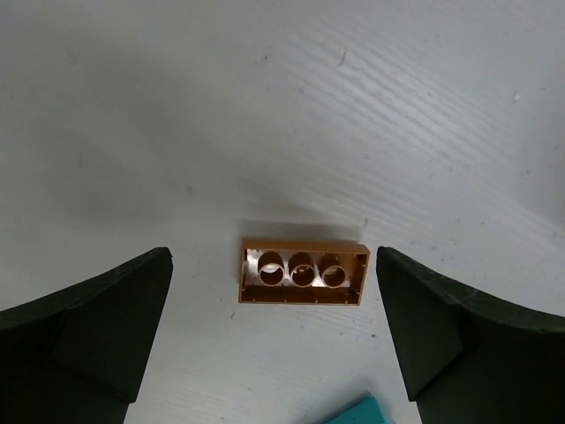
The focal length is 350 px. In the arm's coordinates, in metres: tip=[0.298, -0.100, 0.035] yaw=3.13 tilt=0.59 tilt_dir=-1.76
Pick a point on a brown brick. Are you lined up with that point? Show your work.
Brown brick: pixel (304, 272)
Where the gripper would land: (267, 232)
Offset right in the picture ≈ 0.019 m
Offset up in the picture ≈ -0.022 m
Picture right, in the arm's axes = (cos(yaw), sin(yaw)) = (cos(3.13), sin(3.13)) = (-1.000, 0.012)
Picture up, in the arm's axes = (-sin(yaw), cos(yaw)) = (-0.012, -1.000)
Move = offset right × picture right + offset up × picture up = 0.019 × (-1.000, 0.012) + (-0.022) × (-0.012, -1.000) = (-0.019, 0.022) m
Goal = tip + move = (0.298, -0.100) + (-0.019, 0.022) = (0.279, -0.078) m
Length of the move = √((-0.019)² + 0.022²) = 0.029 m
Lined up (within 0.02 m)? 0.029 ≥ 0.02, so no
